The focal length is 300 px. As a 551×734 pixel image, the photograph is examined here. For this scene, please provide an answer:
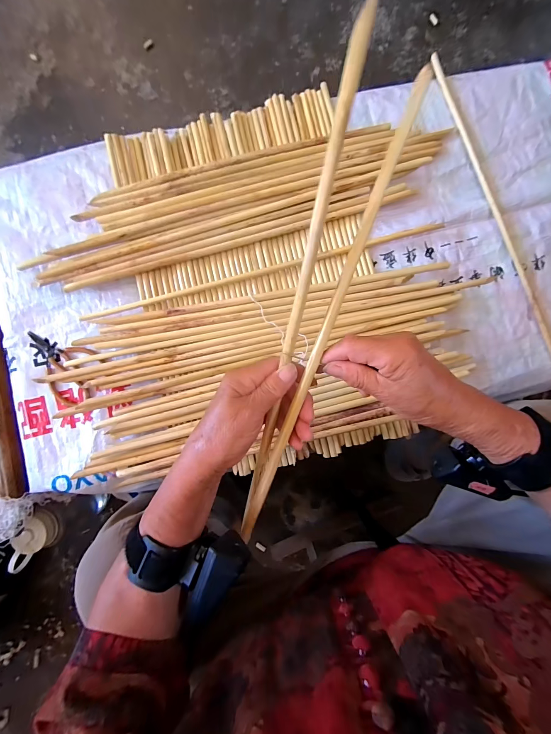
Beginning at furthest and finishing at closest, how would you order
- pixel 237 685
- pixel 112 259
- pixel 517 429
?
pixel 112 259 → pixel 517 429 → pixel 237 685

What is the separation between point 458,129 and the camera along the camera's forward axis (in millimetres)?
423

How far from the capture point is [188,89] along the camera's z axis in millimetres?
730

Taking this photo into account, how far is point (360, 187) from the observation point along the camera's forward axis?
41.3 cm

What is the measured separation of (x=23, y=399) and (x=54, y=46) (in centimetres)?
87.4

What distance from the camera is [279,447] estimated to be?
0.912 feet

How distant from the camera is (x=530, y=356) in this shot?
41.3 centimetres

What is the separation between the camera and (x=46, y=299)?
41.3cm

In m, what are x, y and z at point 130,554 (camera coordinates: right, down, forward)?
(-0.118, 0.152, 0.247)

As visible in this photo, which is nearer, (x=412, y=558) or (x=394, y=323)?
(x=412, y=558)

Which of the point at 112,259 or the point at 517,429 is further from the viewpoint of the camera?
the point at 112,259

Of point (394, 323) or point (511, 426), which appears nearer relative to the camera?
point (511, 426)

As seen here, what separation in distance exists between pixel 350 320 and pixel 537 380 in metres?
0.270

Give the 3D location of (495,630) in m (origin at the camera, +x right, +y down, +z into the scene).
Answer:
(0.144, 0.173, 0.199)

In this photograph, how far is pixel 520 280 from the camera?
1.366 feet

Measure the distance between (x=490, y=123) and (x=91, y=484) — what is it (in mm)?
743

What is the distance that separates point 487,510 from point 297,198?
17.39 inches

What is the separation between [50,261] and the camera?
401 mm

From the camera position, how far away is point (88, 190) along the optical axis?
421 millimetres

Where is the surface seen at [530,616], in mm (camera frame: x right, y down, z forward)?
(161, 158, 192)

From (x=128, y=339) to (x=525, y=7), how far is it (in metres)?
1.209

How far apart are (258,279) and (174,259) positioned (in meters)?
0.115

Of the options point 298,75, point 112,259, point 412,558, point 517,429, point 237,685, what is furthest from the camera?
point 298,75
